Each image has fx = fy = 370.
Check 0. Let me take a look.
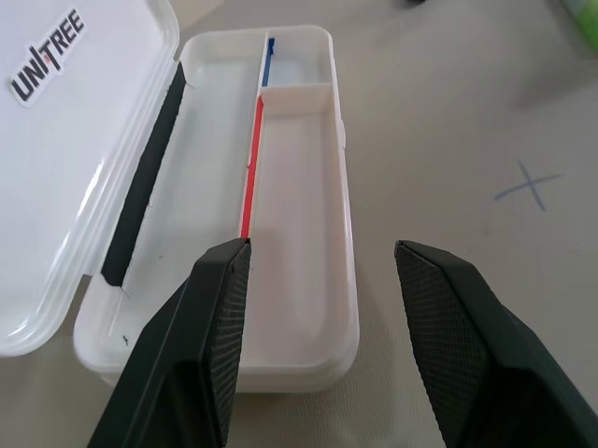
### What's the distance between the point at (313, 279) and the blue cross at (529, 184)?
11.4cm

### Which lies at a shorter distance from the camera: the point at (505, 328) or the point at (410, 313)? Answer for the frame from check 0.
the point at (505, 328)

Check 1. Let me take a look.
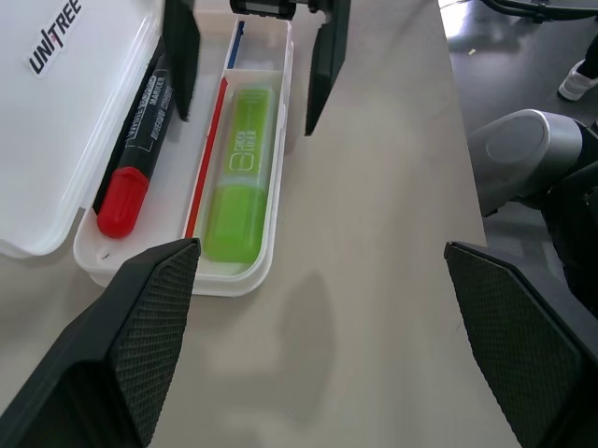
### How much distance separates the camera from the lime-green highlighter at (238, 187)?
17.5cm

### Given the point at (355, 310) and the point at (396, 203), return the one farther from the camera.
the point at (396, 203)

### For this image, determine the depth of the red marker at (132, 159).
17.9cm

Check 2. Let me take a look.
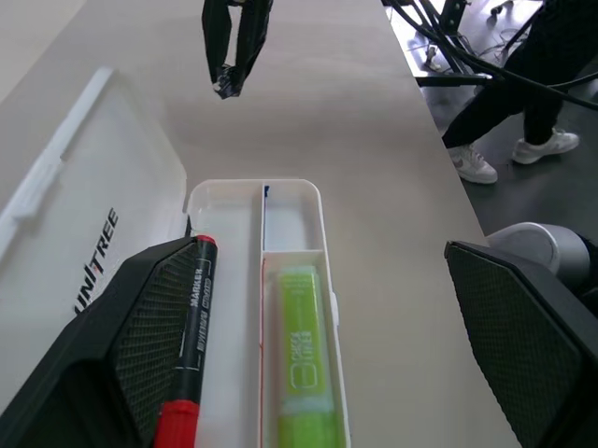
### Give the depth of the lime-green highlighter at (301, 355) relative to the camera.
17.0cm

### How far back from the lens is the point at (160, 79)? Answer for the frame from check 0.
20.0cm

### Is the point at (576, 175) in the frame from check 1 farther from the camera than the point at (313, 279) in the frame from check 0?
yes

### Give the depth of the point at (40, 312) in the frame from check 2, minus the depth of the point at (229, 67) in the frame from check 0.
-12.7cm

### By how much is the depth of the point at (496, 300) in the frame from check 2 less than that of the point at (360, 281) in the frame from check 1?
9.4cm

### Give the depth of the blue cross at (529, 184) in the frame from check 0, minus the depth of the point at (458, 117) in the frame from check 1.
-5.0cm

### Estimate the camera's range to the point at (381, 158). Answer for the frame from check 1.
20.7cm

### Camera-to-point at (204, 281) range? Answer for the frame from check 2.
19.3cm

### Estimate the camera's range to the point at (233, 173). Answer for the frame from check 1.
17.9cm

